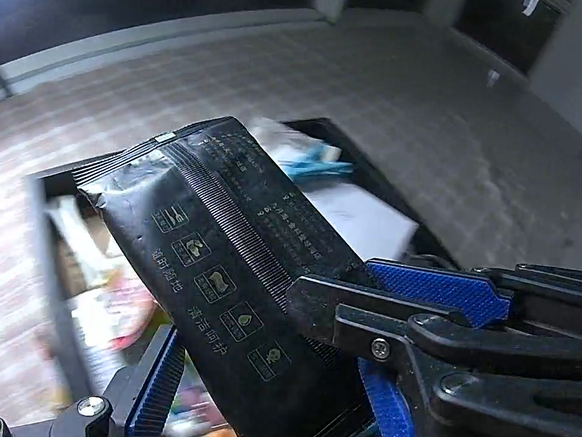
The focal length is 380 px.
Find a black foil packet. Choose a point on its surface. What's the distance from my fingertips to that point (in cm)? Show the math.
Where the fingertips would meet: pixel (273, 327), depth ≈ 13.1 cm
Black foil packet: pixel (211, 224), depth ≈ 14.5 cm
Forward = object depth - fingertip depth = 14.5 - 13.1 = 1.4 cm
Right of the fingertips ≈ -2.4 cm
Down from the fingertips ≈ -3.7 cm
Distance = √(forward² + right² + down²) = √(1.4² + (-2.4)² + (-3.7)²) = 4.6 cm
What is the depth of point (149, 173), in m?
0.152
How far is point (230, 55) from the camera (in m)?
0.565
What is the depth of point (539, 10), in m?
0.848
